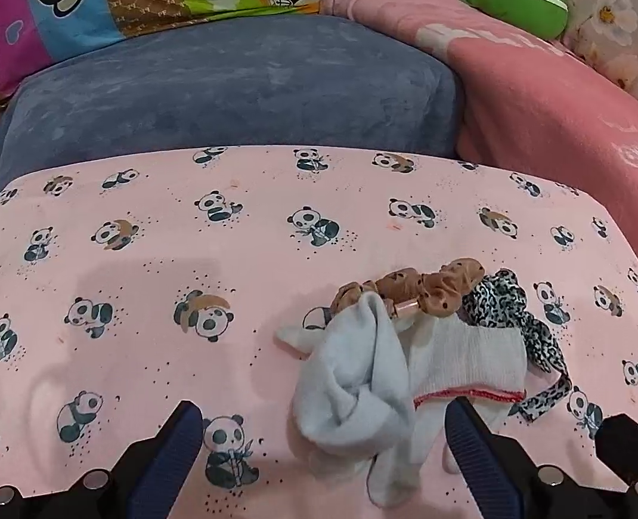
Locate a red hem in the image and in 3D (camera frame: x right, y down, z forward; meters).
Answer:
(483, 393), at (0.075, 0.059, 0.147)

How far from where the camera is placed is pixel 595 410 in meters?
0.169

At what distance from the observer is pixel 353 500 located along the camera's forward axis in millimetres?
136

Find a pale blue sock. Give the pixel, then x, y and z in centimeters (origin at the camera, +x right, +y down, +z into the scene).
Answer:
(352, 384), at (1.1, 4.1, 11.5)

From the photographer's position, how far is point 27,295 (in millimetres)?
193

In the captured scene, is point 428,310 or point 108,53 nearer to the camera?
point 428,310

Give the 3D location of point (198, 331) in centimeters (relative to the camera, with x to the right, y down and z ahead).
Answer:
(-6.5, 3.7, 18.7)

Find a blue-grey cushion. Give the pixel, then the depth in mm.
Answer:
(228, 87), 399 mm

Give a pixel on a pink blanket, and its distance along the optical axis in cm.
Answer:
(615, 140), 35.7 cm

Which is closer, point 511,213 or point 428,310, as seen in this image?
point 428,310

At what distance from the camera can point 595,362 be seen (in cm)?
19.2

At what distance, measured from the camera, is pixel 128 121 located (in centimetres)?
34.1

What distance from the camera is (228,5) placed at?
0.606 m

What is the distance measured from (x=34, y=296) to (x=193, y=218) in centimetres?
12.7

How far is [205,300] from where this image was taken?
0.200 metres

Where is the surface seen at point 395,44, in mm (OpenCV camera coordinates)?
(134, -398, 580)

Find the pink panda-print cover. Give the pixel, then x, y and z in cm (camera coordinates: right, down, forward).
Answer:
[137,247], at (-12.0, -1.1, 22.3)

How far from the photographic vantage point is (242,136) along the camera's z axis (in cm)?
40.0

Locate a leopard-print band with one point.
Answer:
[502,302]

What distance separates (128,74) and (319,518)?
545 millimetres

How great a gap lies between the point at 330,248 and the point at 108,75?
445 mm

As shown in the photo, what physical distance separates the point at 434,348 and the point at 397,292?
0.112 ft

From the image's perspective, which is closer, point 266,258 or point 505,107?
point 266,258
